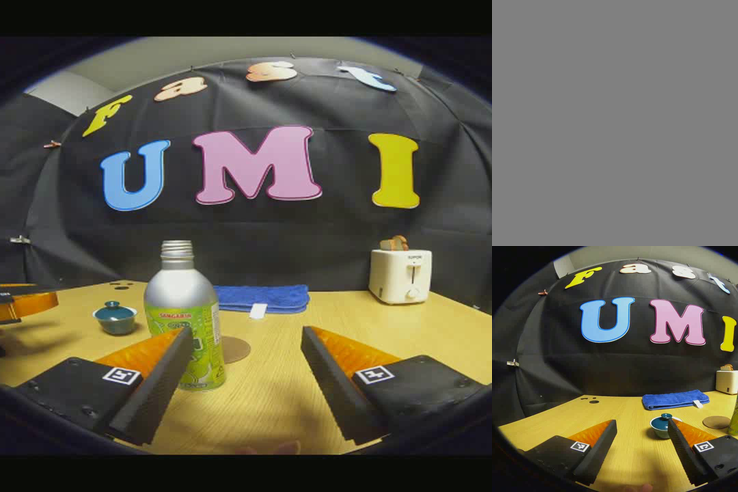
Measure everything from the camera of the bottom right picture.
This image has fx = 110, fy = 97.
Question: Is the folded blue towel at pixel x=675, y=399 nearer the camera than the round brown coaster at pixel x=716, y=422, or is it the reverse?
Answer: round brown coaster

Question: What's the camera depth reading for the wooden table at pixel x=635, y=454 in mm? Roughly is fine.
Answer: 147

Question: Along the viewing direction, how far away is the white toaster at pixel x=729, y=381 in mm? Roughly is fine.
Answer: 366

